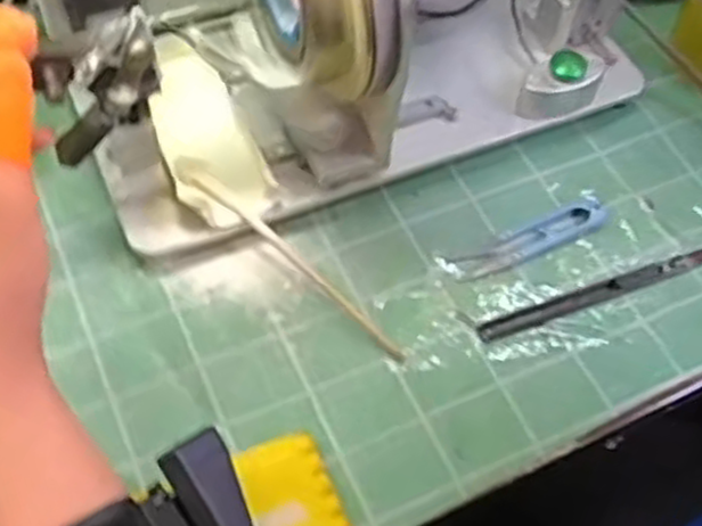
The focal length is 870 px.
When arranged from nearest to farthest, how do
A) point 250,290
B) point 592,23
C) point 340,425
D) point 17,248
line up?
point 17,248 → point 340,425 → point 250,290 → point 592,23

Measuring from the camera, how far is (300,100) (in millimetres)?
438

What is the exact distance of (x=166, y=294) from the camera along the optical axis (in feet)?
1.623

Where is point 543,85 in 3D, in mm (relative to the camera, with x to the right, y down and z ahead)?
(119, -110, 536)

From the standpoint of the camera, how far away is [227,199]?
0.498 m

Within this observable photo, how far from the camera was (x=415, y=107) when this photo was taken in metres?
0.547

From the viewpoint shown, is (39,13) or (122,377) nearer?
(122,377)

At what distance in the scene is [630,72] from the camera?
58.4 centimetres

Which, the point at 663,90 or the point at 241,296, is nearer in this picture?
the point at 241,296

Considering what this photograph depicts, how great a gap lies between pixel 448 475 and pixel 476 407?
0.135 feet

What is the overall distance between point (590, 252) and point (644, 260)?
32 millimetres

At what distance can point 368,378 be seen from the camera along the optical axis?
1.531 feet

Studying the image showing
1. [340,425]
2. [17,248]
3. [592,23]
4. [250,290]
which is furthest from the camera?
[592,23]

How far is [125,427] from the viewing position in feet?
1.481

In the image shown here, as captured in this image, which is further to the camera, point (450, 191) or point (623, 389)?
point (450, 191)

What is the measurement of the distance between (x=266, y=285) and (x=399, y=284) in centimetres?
7.7

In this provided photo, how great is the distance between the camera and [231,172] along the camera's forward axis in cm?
53.7

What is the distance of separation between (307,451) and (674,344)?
220mm

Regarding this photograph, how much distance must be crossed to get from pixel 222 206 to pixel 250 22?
0.102 m

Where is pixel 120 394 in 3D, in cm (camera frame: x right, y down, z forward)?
(-12.2, 7.0, 46.3)

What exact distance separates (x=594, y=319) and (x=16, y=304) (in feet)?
1.019

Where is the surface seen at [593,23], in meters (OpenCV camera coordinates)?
(0.165, -0.163, 0.588)

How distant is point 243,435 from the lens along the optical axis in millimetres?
449
